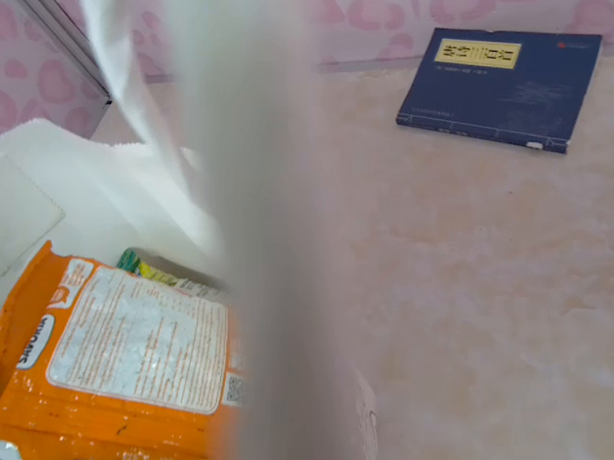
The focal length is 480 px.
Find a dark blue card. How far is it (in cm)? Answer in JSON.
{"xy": [501, 85], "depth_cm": 52.4}
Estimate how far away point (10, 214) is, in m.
0.214
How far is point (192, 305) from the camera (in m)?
0.192
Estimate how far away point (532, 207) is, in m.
0.453
